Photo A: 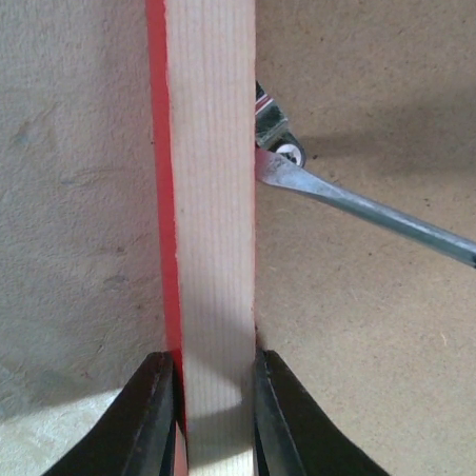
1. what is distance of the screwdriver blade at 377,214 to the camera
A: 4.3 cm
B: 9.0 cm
B
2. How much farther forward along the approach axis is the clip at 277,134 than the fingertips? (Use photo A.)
1.2 cm
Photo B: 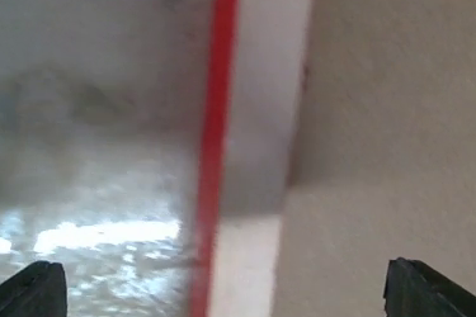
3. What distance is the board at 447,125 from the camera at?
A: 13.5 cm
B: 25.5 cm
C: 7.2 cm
A
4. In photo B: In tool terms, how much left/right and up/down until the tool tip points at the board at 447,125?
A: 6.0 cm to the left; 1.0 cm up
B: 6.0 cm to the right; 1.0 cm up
B
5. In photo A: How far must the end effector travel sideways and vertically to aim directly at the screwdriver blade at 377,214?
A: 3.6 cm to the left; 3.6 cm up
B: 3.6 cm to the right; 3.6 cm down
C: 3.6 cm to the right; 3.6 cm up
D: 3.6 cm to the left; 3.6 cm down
C
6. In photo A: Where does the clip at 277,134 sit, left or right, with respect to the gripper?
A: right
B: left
A
